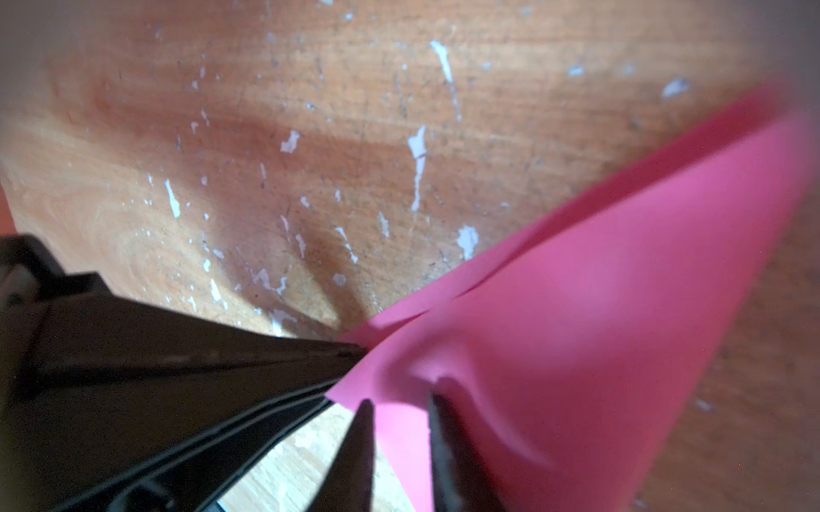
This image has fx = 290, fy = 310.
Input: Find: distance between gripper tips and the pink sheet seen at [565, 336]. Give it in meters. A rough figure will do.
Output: 0.06 meters
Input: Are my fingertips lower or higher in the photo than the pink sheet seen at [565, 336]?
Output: lower
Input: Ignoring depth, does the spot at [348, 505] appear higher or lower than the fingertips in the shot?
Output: lower
